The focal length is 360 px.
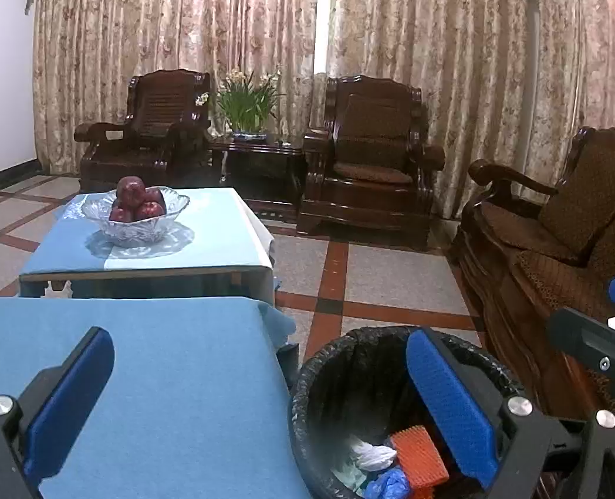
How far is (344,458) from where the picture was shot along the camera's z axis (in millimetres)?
532

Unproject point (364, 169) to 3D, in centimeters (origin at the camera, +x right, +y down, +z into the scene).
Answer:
(36.0, -49.3, 220.3)

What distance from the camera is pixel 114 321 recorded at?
1.735ft

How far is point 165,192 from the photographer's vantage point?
35.52 inches

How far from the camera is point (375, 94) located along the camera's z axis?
95.41 inches

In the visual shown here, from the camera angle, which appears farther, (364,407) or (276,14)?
(276,14)

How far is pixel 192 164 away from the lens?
7.897ft

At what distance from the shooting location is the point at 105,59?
2.603m

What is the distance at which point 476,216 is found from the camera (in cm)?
170.3

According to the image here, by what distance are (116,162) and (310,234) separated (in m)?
1.391

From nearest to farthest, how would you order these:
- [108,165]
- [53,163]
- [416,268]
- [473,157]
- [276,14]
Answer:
1. [416,268]
2. [108,165]
3. [276,14]
4. [473,157]
5. [53,163]

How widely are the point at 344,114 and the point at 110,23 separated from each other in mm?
2315

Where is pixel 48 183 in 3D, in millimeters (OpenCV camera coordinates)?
(-2497, -631, 2803)

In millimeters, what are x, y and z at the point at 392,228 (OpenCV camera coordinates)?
(506, -117, 2091)

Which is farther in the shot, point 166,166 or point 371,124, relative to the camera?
point 371,124

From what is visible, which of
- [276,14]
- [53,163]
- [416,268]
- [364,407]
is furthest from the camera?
[53,163]

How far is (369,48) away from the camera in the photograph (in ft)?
7.841

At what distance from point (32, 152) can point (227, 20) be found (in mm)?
2579

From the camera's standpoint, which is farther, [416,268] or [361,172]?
[361,172]

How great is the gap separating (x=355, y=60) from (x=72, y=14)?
2.778m

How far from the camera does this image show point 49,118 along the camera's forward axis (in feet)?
9.435

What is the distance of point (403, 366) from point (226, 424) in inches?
11.53

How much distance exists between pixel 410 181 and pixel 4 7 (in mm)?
4051
